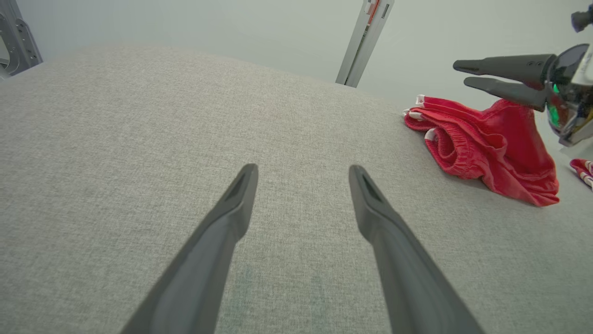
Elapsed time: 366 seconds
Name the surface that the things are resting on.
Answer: A grey, fabric-like surface
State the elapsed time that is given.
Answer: The elapsed time is 366 seconds.
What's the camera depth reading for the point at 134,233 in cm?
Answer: 14.9 centimetres
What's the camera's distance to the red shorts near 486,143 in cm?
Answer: 25.5 centimetres
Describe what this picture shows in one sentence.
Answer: A crumpled red garment with some white trim lies on a plain grey surface, with a dark two-fingered robot gripper above it and another gripper's fingers in the foreground.
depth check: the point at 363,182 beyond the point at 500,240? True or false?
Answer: false
